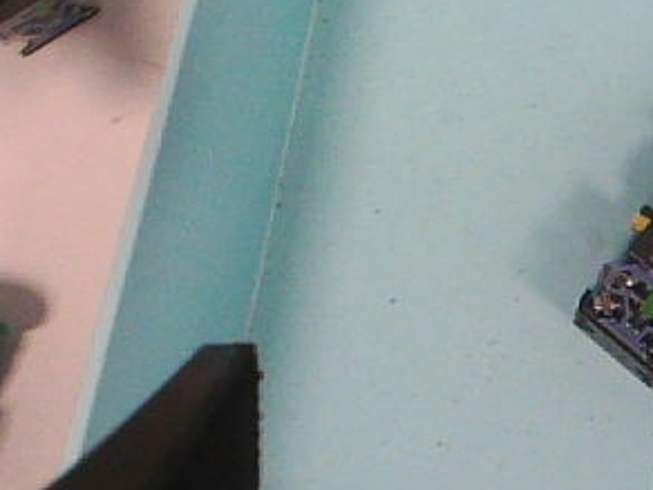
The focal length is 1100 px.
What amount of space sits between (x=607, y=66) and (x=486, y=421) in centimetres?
13.0

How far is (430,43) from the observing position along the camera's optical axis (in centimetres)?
38.8

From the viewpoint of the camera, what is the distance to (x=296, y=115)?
38.9 centimetres

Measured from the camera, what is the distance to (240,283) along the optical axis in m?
0.359

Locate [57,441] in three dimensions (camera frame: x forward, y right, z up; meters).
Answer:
(0.376, -0.086, -0.063)

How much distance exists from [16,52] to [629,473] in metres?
0.261

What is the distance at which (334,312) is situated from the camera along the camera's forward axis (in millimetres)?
368

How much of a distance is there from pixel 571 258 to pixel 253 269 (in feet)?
0.346

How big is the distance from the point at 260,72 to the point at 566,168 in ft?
0.354

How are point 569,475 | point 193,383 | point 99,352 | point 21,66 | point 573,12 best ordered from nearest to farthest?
1. point 193,383
2. point 99,352
3. point 569,475
4. point 573,12
5. point 21,66

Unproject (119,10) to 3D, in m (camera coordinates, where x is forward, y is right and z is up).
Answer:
(0.415, -0.076, 0.087)

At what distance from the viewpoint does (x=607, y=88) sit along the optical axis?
374mm

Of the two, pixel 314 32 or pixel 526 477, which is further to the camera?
pixel 314 32

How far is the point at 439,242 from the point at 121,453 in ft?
0.924

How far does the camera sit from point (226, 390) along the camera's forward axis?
104mm

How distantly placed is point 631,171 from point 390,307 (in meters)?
0.094

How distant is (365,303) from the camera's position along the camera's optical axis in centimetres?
36.7

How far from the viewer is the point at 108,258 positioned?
1.280ft

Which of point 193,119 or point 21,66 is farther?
point 21,66

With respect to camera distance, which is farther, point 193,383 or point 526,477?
point 526,477

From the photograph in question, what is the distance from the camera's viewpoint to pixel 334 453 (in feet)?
1.170

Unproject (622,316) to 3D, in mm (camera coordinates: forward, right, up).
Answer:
(321, 88, -22)

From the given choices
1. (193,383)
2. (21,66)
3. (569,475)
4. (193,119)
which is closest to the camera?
(193,383)
